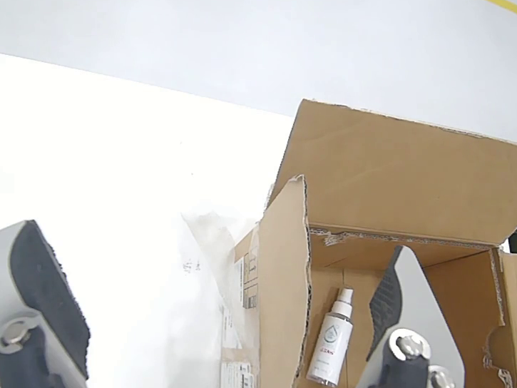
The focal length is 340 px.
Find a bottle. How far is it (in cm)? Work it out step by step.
Position in the image: (330, 350)
Edges: (321, 383), (348, 288)
Apparent span = √((348 − 321)² + (383 − 288)²) = 99 px
True span ≈ 13.7 cm
Distance = focal length × true span ÷ apparent span = 340 × 13.7 ÷ 99 = 47.1 cm
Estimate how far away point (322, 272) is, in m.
0.515
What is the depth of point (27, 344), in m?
0.080
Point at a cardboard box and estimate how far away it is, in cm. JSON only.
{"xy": [362, 182], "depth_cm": 32.4}
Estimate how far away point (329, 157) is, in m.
0.302
